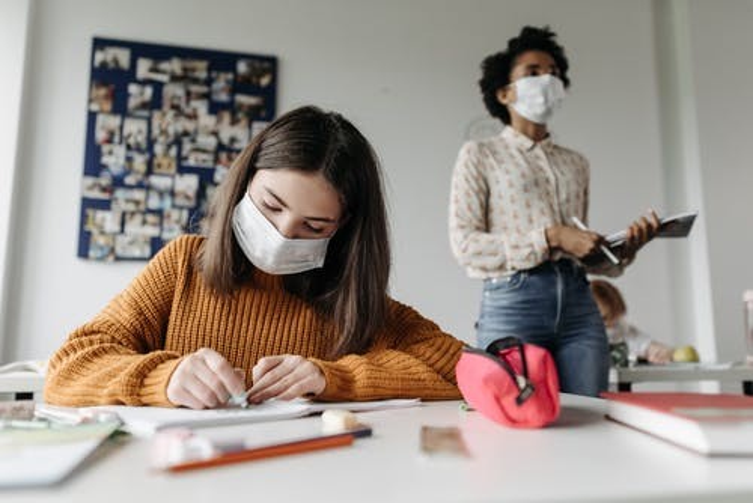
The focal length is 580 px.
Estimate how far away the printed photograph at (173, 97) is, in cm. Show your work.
Edges: (174, 82), (174, 109)
Actual size ≈ 11.4 cm
Apparent size = 109 - 82 = 27 px
Distance from the camera = focal length * actual size / apparent size = 580 * 11.4 / 27 = 244.9 cm
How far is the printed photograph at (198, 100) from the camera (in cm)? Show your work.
Edges: (198, 84), (198, 115)
Actual size ≈ 13.1 cm
Apparent size = 115 - 84 = 31 px
Distance from the camera = focal length * actual size / apparent size = 580 * 13.1 / 31 = 245.1 cm
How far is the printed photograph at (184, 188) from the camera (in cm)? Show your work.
Edges: (186, 173), (186, 207)
Actual size ≈ 13.9 cm
Apparent size = 207 - 173 = 34 px
Distance from the camera = focal length * actual size / apparent size = 580 * 13.9 / 34 = 237.1 cm
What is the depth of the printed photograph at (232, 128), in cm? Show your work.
Edges: (228, 111), (228, 147)
Actual size ≈ 15.2 cm
Apparent size = 147 - 111 = 36 px
Distance from the camera = focal length * actual size / apparent size = 580 * 15.2 / 36 = 244.9 cm
